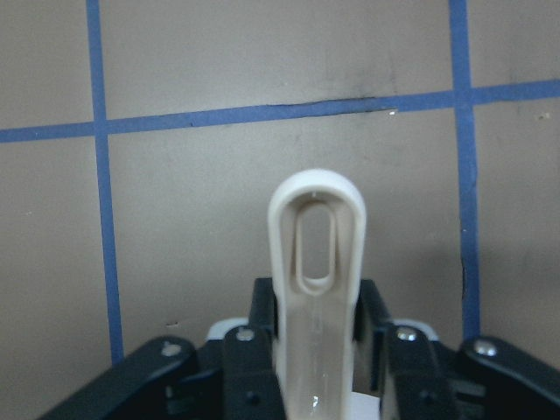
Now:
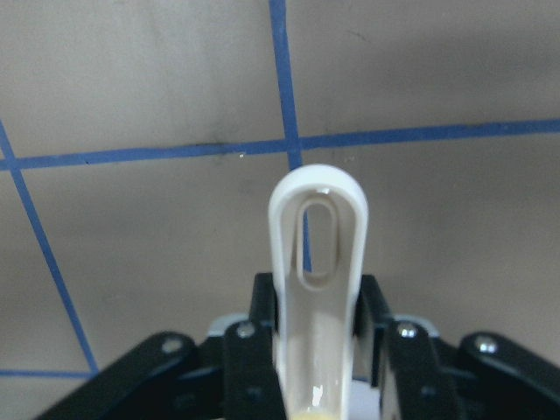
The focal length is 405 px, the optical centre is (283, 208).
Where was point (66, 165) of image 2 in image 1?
[165, 128]
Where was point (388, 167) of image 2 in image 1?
out of view
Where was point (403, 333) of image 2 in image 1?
on the gripper
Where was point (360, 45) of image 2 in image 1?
out of view
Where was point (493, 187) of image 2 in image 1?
out of view
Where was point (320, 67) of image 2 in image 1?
[505, 2]
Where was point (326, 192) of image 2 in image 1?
moved
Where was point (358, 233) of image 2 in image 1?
moved
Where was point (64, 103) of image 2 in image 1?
[181, 54]
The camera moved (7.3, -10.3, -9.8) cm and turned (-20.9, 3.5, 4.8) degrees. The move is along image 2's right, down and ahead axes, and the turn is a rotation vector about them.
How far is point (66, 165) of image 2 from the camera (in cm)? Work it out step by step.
In image 1: (165, 128)
Lens distortion: small
With the camera's turn undone = (165, 128) rotated by (20.9, -3.5, -4.8) degrees = (102, -36)
Parallax in y = -36 - 165 = -201 px
Pixels from centre = -36 - 208 = -244 px
Depth = (focal length × move down - pixels from centre × move ahead) / parallax = (405 × (-10.3) - (-244) × (-9.8)) / (-201) = (-4171.5 - 2391.2) / (-201) = -6562.7 / (-201) = 32.7 cm
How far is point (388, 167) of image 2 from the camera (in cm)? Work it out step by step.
In image 1: out of view, so can't triangulate
Depth ≈ 29.1 cm
